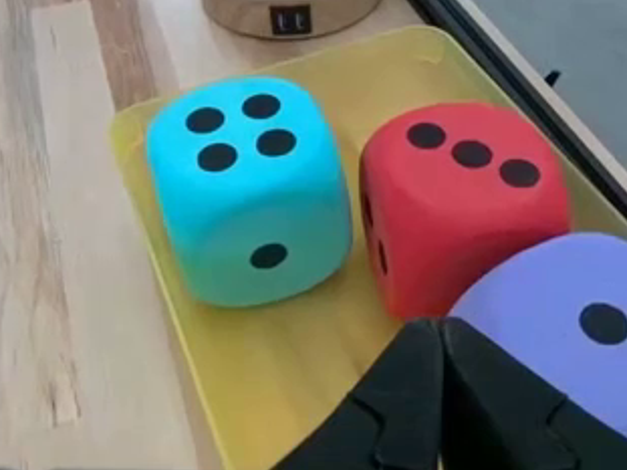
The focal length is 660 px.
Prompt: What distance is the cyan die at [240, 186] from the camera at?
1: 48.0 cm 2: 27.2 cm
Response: 2

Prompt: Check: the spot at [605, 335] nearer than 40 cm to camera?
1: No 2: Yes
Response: 2

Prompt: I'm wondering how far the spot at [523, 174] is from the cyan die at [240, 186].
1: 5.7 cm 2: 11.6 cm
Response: 2

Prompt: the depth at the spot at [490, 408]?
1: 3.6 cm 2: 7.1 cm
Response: 2

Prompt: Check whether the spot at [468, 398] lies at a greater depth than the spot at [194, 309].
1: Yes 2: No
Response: 2

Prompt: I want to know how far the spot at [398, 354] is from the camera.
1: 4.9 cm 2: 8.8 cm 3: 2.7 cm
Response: 2

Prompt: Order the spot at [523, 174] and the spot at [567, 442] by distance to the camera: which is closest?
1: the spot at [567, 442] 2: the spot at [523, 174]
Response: 1

